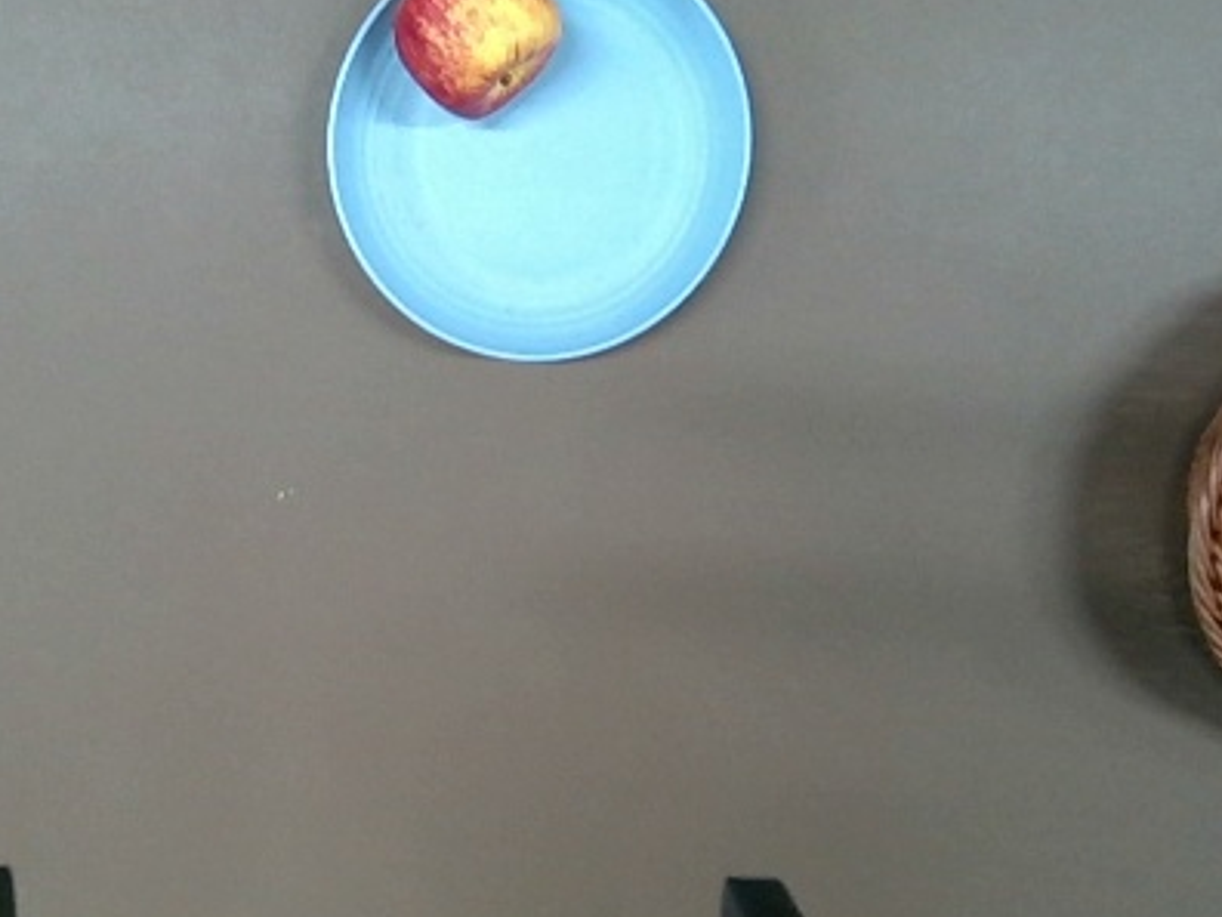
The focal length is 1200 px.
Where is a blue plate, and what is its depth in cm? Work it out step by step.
Pixel: (590, 208)
Endpoints: (344, 228), (739, 61)
Size in pixels = √((739 - 344)² + (228 - 61)²) = 429 px
Actual size ≈ 20.1 cm
Distance = focal length · actual size / size in pixels = 1200 · 20.1 / 429 = 56.2 cm
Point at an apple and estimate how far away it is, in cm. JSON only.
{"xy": [476, 23], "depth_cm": 50.5}
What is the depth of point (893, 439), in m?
0.613
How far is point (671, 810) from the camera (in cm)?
66.3
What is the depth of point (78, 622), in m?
0.649
